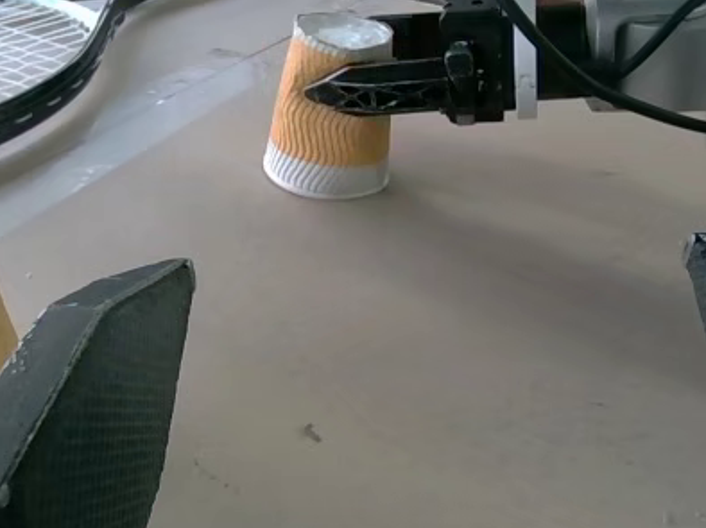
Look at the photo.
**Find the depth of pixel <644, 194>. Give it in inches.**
That's 16.8 inches.

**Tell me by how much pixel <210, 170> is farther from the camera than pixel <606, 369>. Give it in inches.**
About 3.9 inches further away.

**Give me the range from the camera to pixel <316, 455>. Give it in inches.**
Depth: 9.4 inches.

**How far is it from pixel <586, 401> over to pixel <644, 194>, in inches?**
Just about 7.9 inches.

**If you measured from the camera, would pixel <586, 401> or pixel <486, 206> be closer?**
Pixel <586, 401> is in front.

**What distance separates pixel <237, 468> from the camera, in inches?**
Maybe 9.0 inches.

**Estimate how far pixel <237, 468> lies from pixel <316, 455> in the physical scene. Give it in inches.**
Looks like 1.0 inches.

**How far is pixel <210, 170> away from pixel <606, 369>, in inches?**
approx 9.0 inches

